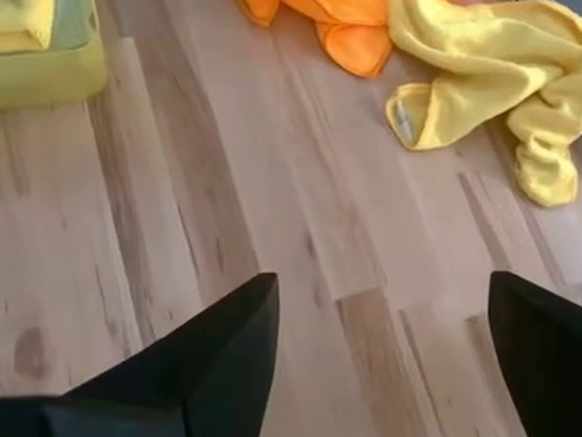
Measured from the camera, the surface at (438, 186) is 0.41 meters away.
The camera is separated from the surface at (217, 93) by 0.41 meters.
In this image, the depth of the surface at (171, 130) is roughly 0.39 meters.
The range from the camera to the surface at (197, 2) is 0.43 meters.
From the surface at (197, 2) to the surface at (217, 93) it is 0.09 meters.
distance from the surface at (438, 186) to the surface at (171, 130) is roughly 0.22 meters
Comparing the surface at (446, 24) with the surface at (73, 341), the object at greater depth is the surface at (446, 24).
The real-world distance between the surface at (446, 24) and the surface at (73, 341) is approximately 0.38 meters.
